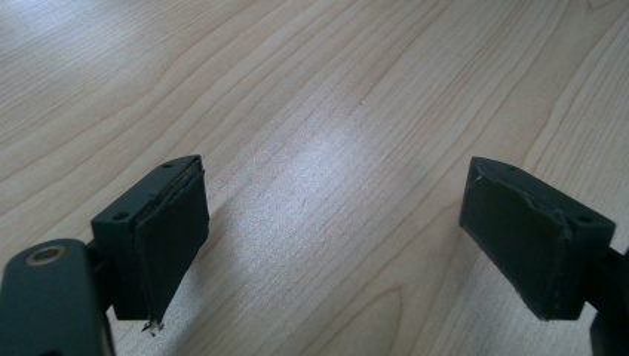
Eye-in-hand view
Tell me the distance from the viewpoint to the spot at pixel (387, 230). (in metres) About 0.112m.
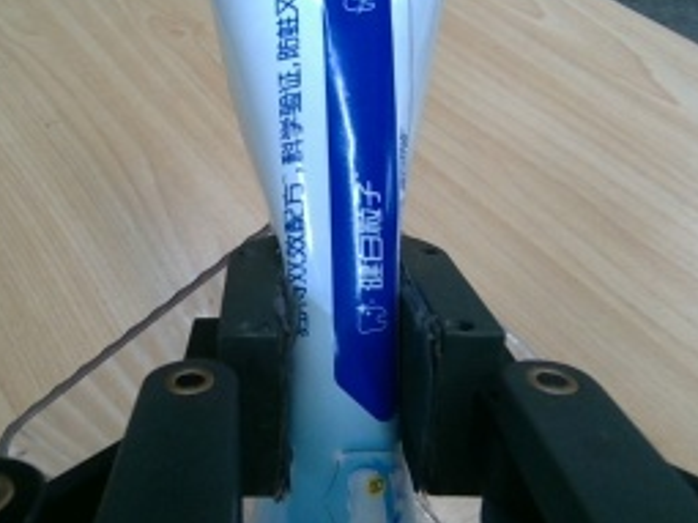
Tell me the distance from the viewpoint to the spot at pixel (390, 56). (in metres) About 0.078m.
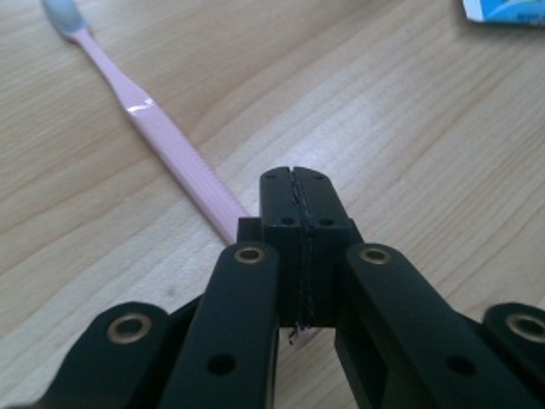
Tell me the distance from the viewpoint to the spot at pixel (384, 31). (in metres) About 0.181m.
